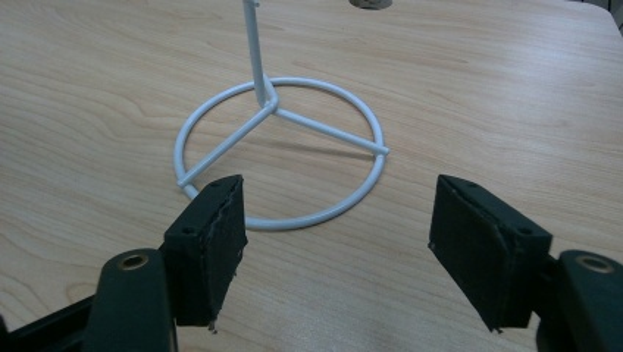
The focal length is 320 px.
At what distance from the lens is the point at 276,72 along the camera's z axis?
0.877 feet

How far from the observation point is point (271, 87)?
0.709ft

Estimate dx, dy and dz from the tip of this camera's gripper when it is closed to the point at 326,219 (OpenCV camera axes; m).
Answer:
(0.000, 0.017, 0.060)

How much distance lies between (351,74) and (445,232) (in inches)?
7.81

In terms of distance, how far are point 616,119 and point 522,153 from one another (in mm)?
88

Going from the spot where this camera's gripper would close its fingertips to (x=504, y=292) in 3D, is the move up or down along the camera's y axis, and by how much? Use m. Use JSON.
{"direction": "down", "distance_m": 0.020}

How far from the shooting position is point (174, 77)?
26.4 centimetres

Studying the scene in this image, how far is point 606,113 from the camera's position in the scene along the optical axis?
0.231 meters

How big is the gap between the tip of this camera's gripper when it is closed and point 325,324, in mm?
65

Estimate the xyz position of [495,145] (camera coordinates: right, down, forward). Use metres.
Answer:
(0.122, -0.020, 0.210)

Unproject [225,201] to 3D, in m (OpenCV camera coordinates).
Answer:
(-0.022, 0.007, 0.084)

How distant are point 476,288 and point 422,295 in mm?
73

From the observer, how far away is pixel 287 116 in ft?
0.677

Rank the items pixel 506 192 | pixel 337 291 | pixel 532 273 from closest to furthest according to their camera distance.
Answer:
1. pixel 532 273
2. pixel 337 291
3. pixel 506 192

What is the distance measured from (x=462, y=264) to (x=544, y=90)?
0.236 m

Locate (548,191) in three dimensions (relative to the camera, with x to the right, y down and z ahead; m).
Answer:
(0.139, 0.009, 0.186)

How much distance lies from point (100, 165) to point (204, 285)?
0.567 ft

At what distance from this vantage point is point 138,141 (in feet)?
0.701

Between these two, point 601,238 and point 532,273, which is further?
point 601,238

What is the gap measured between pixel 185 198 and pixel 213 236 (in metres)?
0.120

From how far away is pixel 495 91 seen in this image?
249 millimetres

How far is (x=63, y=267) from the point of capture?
15.6 centimetres

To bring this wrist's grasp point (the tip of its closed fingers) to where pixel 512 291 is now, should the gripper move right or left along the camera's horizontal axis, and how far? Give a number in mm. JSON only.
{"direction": "right", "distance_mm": 36}

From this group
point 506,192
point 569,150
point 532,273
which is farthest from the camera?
point 569,150

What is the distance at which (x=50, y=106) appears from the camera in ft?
0.786

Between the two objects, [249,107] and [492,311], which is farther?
[249,107]
